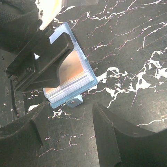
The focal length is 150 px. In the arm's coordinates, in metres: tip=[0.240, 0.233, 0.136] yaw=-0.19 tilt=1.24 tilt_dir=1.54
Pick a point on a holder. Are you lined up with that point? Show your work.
Holder: pixel (69, 104)
Going straight down, the gripper lands at: (101, 117)
Error right in the image ~ -0.058 m
Error up in the image ~ 0.027 m
Image right, in the arm's axes = (cos(yaw), sin(yaw)) = (cos(-0.19), sin(-0.19)) = (0.982, -0.189)
Image up, in the arm's axes = (-sin(yaw), cos(yaw)) = (0.189, 0.982)
Move = error right * image right + error up * image up = -0.058 * (0.982, -0.189) + 0.027 * (0.189, 0.982) = (-0.052, 0.037) m
Target = tip + move = (0.240, 0.233) + (-0.052, 0.037) = (0.188, 0.270) m
Distance to move = sqrt((-0.052)**2 + 0.037**2) = 0.064 m
Lined up (within 0.02 m)? 0.064 >= 0.02, so no
